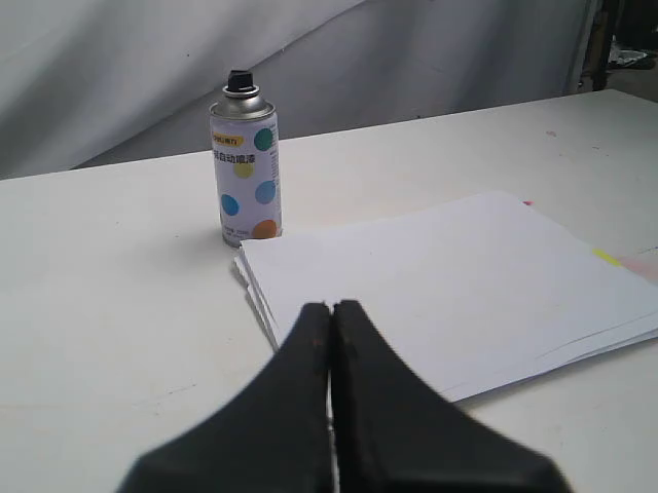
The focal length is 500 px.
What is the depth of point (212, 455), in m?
0.060
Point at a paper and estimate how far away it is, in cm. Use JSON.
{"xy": [452, 288], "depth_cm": 42.4}
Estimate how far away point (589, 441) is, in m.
0.304
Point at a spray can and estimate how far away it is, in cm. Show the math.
Pixel: (246, 164)
Opposite edges: (239, 69), (251, 238)
Size in the image = sqrt((251 - 239)**2 + (238 - 69)**2) = 169 px
Physical size ~ 15.4 cm
Depth = focal length * physical size / size in the image = 500 * 15.4 / 169 = 45.6 cm
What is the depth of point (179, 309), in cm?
41.1
